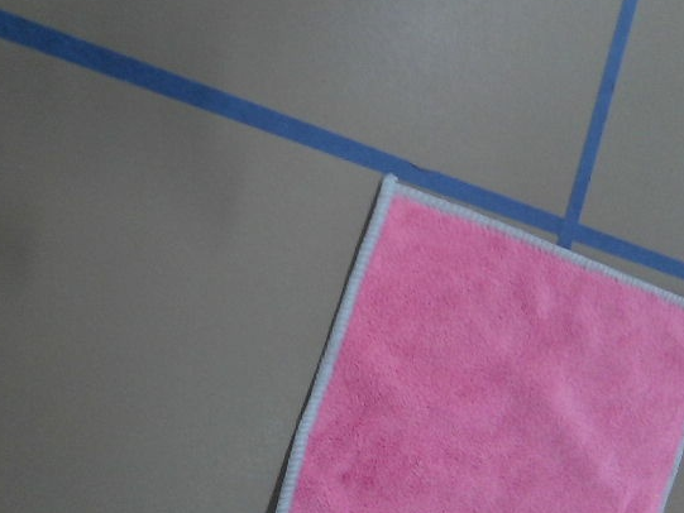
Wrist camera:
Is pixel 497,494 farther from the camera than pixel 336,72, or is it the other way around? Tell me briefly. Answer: Comparing how far pixel 497,494 and pixel 336,72 are from the camera, the farther is pixel 497,494.
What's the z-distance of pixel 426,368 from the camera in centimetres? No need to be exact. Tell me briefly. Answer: The z-distance from the camera to pixel 426,368 is 29 centimetres.
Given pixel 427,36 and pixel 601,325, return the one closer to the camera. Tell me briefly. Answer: Measured from the camera, the closer of pixel 427,36 and pixel 601,325 is pixel 427,36.
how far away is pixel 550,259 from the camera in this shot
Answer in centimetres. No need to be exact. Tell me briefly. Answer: Relative to the camera, pixel 550,259 sits at a depth of 32 centimetres.
